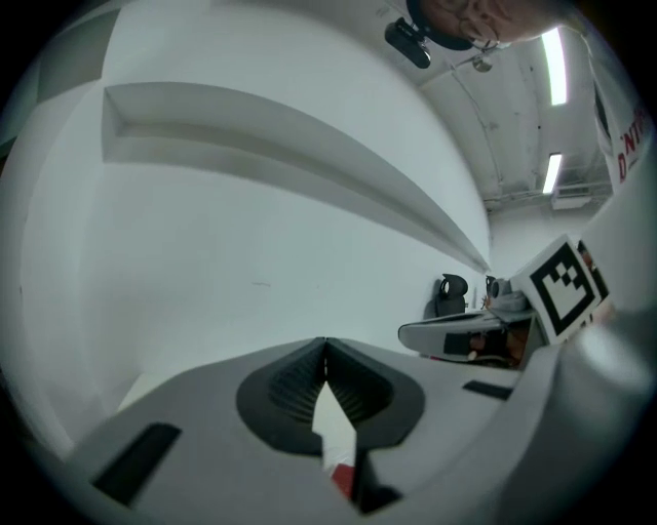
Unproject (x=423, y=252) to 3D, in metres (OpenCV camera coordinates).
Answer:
(0.586, -0.060, 0.870)

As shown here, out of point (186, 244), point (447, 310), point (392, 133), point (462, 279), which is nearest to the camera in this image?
point (186, 244)

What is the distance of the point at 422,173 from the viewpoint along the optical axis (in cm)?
60.5

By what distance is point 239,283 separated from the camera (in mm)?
370

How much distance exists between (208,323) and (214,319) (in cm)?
1.8

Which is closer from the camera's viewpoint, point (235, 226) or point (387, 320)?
point (235, 226)

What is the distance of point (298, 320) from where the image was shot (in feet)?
1.476

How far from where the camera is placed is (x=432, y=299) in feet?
3.118

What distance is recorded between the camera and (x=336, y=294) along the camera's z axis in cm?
52.4

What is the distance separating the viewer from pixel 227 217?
0.355 m

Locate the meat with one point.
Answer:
[342,478]

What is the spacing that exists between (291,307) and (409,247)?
672mm

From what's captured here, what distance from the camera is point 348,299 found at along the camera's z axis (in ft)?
1.810

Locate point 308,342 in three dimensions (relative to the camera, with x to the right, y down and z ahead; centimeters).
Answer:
(-1.4, 5.5, 9.8)

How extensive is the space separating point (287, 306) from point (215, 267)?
0.738 ft

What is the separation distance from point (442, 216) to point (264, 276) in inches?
39.59

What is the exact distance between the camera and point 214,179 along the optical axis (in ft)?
1.086

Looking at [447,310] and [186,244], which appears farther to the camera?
[447,310]
